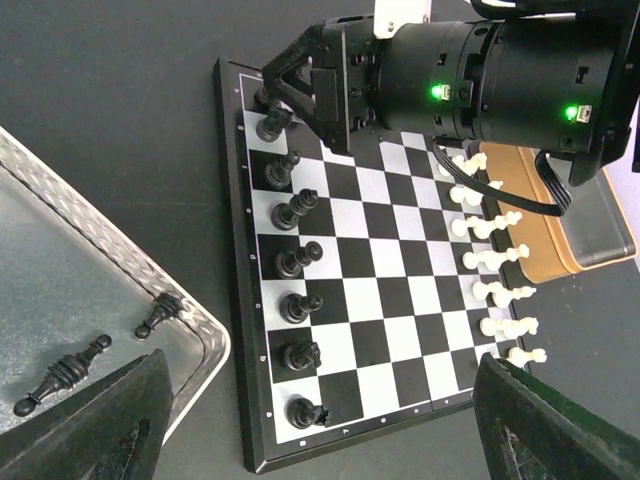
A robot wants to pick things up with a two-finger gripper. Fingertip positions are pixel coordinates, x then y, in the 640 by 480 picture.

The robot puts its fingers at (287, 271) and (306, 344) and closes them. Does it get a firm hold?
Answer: No

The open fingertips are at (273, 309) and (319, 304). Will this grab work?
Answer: Yes

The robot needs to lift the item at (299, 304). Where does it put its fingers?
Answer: [[264, 313], [328, 304]]

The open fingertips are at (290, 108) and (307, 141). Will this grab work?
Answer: No

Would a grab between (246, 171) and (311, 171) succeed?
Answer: Yes

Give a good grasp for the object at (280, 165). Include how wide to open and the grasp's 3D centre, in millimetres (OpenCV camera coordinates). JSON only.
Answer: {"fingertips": [[248, 177], [310, 165]], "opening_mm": 53, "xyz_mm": [-29, -51, 277]}

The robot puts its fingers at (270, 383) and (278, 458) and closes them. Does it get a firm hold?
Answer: No

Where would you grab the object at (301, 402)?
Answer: [[272, 408], [333, 418]]

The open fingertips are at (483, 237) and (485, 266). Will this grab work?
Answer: No

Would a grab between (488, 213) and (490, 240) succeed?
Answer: Yes

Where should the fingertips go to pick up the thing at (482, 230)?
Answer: [[481, 211], [492, 242]]

